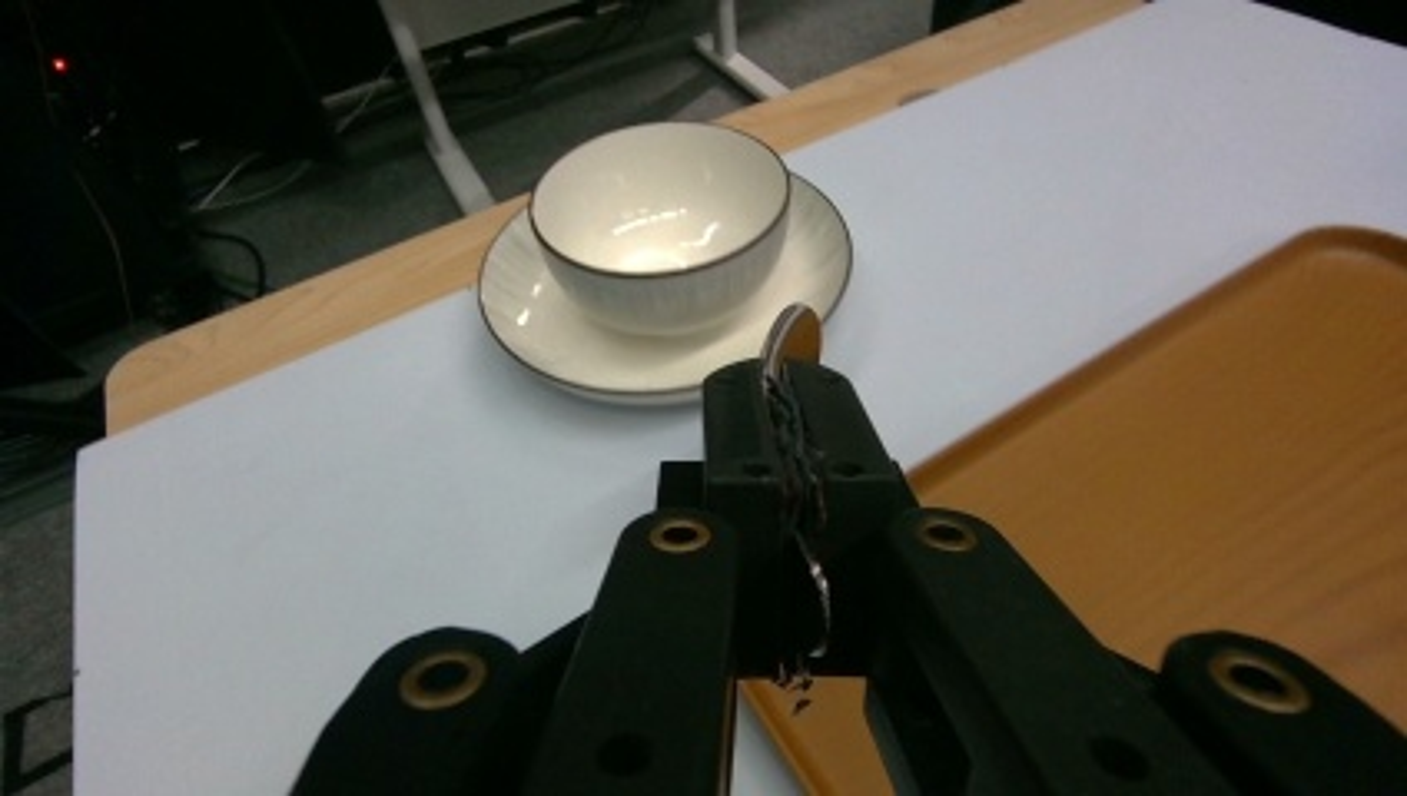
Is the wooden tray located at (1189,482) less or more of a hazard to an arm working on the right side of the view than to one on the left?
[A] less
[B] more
B
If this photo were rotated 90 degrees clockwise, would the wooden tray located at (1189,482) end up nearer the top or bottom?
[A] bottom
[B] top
A
